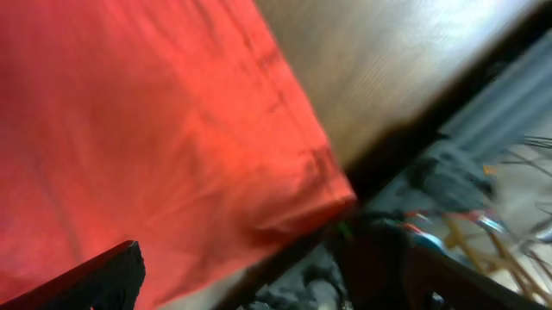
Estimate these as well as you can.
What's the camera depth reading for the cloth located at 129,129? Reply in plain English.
The cloth located at 129,129 is at a depth of 184 mm.
